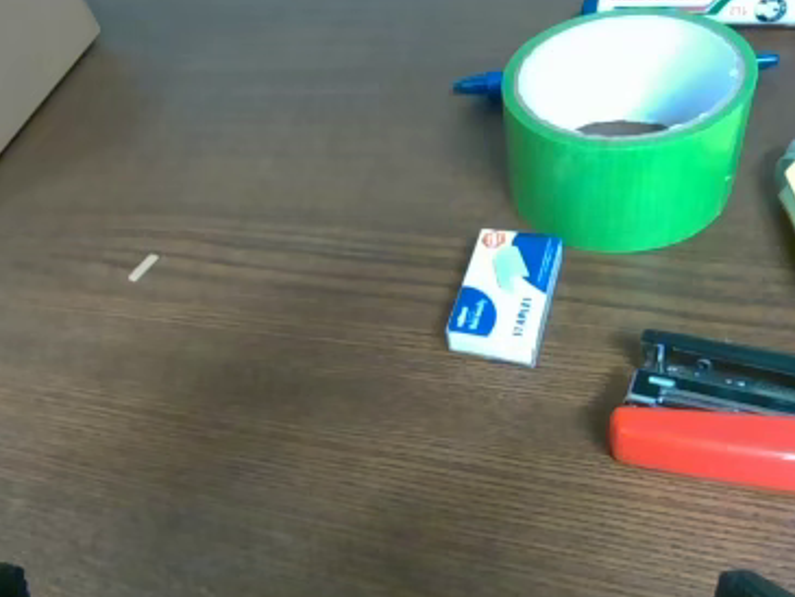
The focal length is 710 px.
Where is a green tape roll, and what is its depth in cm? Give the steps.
Pixel: (624, 192)
Edge pixels: (507, 136), (744, 128)
Span in the image = sqrt((744 - 507)^2 + (136 - 128)^2) = 237 px
Real span ≈ 8.2 cm
Depth = focal length * real span / span in the image = 710 * 8.2 / 237 = 24.6 cm
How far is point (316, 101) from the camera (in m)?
0.386
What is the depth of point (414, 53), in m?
0.394
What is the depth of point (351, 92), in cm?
38.3
